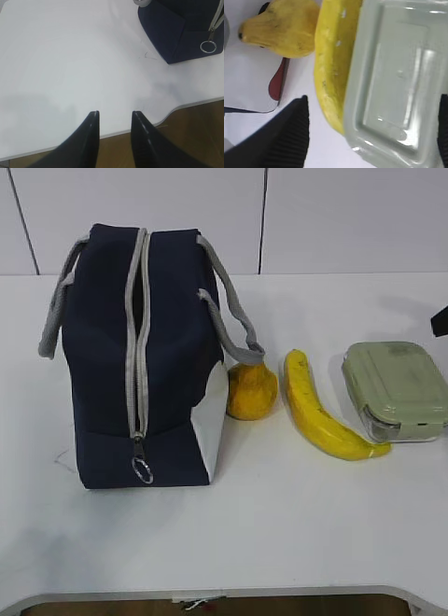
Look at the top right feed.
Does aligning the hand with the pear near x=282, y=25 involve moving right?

No

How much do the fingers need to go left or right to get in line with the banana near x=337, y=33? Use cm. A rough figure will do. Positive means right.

-3

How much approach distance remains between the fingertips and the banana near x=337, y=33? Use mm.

152

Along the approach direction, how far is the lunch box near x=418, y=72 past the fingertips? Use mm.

52

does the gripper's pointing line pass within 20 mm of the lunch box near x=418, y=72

No

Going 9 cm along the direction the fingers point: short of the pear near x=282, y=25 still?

Yes

